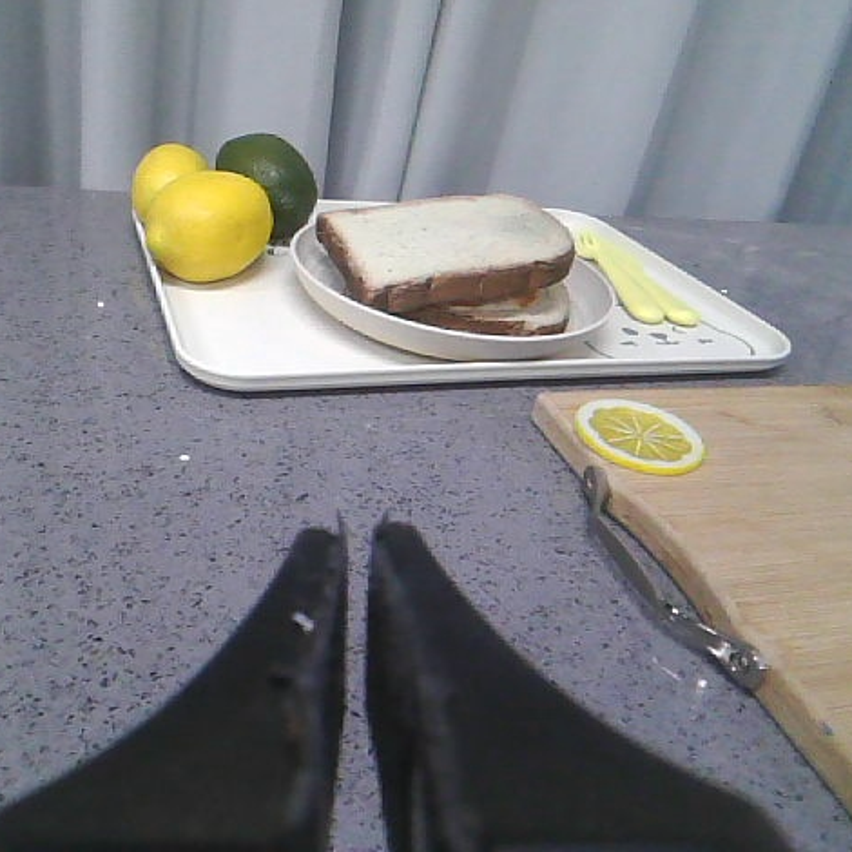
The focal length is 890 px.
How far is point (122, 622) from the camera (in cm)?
29.1
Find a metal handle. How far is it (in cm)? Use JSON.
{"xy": [662, 600], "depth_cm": 32.6}
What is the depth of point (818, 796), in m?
0.27
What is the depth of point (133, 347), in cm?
45.8
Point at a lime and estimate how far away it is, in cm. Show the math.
Position in the image: (271, 178)
Edges: (242, 137), (304, 223)
Size in the image = sqrt((304 - 242)**2 + (223 - 137)**2) = 106 px
Real size ~ 7.2 cm
Distance = focal length * real size / size in the image = 890 * 7.2 / 106 = 60.5 cm
